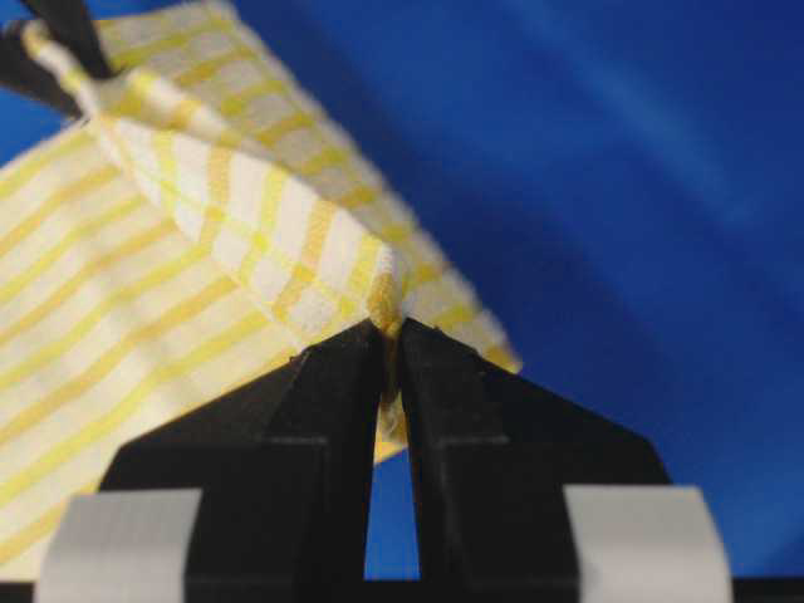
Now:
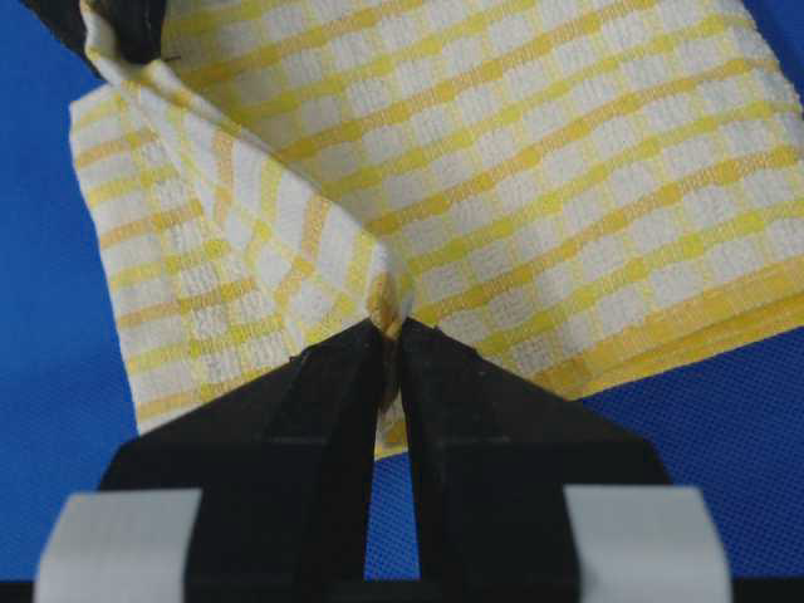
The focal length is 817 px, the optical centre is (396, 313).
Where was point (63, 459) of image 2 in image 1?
out of view
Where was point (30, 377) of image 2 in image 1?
out of view
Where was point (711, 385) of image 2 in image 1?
out of view
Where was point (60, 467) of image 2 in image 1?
out of view
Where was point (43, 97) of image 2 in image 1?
out of view
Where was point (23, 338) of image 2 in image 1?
out of view
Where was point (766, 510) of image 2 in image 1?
out of view
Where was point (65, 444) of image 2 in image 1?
out of view
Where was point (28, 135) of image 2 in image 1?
out of view
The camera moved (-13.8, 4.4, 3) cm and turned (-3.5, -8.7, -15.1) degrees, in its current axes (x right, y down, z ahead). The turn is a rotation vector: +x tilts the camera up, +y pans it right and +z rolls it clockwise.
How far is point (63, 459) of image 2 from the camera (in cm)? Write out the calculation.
Match in image 1: out of view, so can't triangulate
Depth ≈ 23.1 cm
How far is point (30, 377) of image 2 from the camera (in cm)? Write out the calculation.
Match in image 1: out of view, so can't triangulate
Depth ≈ 24.2 cm
